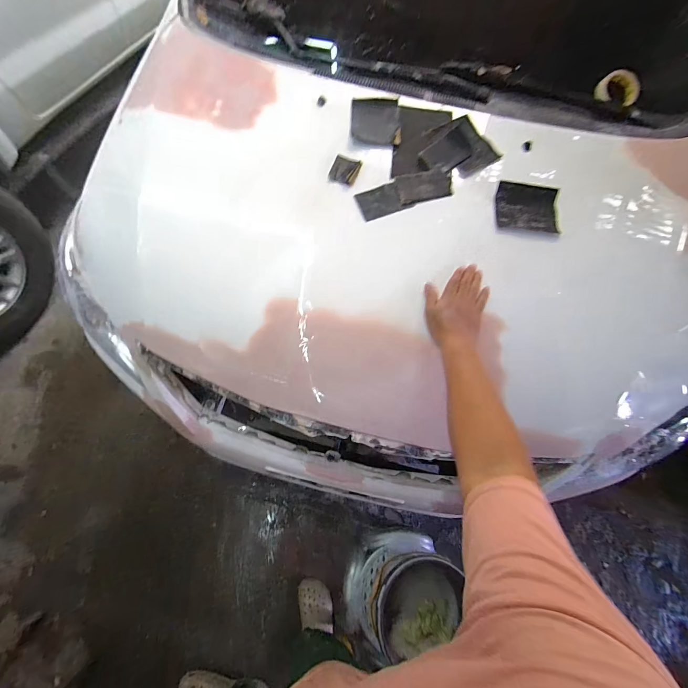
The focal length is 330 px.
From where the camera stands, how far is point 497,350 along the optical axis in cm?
66.1

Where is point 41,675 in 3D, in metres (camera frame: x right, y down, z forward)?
(-1.002, 1.099, 1.080)

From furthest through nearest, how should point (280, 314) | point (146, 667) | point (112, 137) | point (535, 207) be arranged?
point (146, 667)
point (112, 137)
point (535, 207)
point (280, 314)

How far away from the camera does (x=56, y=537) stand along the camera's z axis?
4.238ft

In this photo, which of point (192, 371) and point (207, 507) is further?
point (207, 507)

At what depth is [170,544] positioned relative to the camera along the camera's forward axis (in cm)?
131.8

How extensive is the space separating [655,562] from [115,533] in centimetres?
221.6

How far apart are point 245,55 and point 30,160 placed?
1582 millimetres

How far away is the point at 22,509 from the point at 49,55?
218.8 centimetres

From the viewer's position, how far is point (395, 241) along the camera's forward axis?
0.68 metres

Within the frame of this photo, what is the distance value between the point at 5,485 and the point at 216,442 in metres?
1.21

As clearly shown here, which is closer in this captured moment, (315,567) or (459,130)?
(459,130)

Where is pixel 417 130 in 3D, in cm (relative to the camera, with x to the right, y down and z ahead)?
(17.5, -50.6, 77.2)

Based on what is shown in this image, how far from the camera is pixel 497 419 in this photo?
44.3 cm

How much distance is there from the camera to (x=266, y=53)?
864mm

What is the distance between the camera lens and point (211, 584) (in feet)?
4.13

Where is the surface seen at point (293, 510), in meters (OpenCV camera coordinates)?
(-0.211, 0.692, 1.356)

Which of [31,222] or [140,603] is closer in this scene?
[140,603]

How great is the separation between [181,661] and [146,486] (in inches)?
24.53

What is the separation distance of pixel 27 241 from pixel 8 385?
2.375ft

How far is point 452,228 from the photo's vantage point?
0.69 meters

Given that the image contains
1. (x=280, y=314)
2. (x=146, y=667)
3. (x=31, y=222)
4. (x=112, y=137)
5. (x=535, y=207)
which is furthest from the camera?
(x=31, y=222)

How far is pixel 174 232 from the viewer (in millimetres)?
694
